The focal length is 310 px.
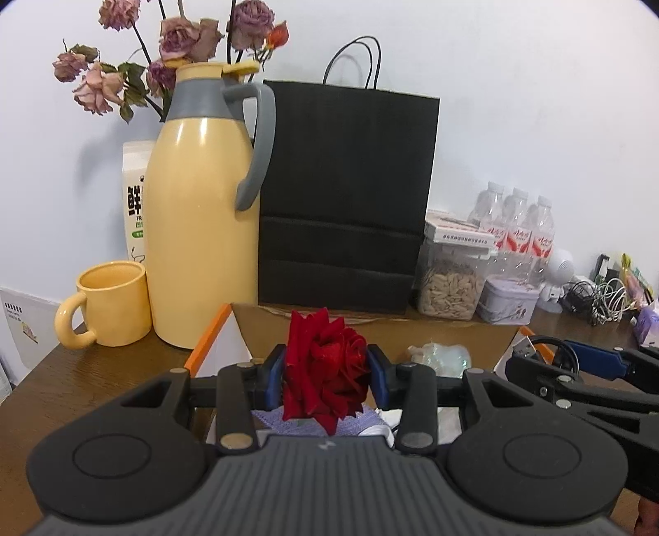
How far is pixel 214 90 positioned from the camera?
25.8 centimetres

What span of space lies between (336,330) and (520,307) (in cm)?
45.4

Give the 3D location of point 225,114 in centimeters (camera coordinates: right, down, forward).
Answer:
(-10.5, -16.5, 27.1)

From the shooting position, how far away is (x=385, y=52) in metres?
0.432

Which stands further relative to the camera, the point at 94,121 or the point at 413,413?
the point at 94,121

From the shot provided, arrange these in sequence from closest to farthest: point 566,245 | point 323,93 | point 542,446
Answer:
point 542,446, point 323,93, point 566,245

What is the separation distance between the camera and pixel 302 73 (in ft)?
1.468

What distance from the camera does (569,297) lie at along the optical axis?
545mm

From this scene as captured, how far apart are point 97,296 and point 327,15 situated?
56.5 centimetres

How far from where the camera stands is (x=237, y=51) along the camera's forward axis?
0.297 m

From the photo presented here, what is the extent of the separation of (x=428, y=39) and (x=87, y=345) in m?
0.709

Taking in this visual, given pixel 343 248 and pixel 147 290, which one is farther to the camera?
pixel 343 248

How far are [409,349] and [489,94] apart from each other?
49.9 cm

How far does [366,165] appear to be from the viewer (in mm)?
404

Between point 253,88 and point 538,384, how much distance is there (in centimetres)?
31.6

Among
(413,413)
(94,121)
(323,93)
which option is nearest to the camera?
(413,413)

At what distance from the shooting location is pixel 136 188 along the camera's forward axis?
341 millimetres

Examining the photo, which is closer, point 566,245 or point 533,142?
point 533,142

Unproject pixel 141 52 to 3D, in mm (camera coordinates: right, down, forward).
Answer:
(-373, -445, 406)

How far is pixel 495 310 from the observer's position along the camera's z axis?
0.456 meters

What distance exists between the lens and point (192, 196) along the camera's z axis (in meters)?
0.271

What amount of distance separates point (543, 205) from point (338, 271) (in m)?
0.438

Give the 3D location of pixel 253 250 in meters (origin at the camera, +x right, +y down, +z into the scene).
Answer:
(-0.084, -0.028, 0.342)
